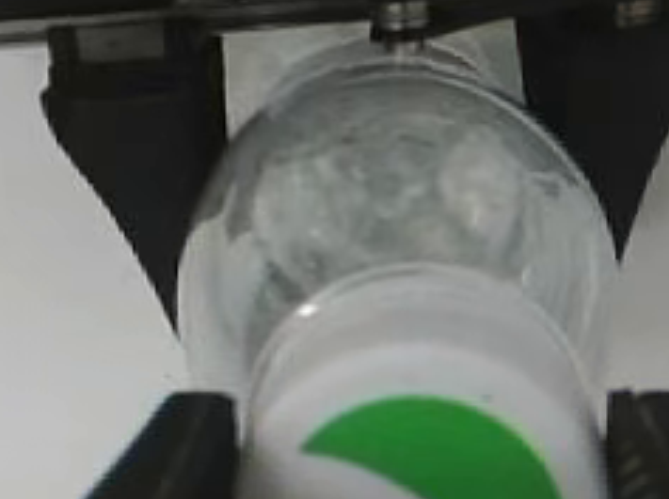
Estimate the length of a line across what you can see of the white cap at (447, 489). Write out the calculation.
Actual span ≈ 2.7 cm
Endpoints: (241, 489), (605, 489)
Span in the image = 605 - 241 = 364 px
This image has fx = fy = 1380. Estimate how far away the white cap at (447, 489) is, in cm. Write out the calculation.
Depth = focal length * actual span / span in the image = 1380 * 2.7 / 364 = 10.2 cm
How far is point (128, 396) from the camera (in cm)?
28.8
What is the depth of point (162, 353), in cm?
28.8
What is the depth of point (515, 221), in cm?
15.5
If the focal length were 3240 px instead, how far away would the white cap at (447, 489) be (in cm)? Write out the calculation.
Depth = focal length * actual span / span in the image = 3240 * 2.7 / 364 = 24.0 cm
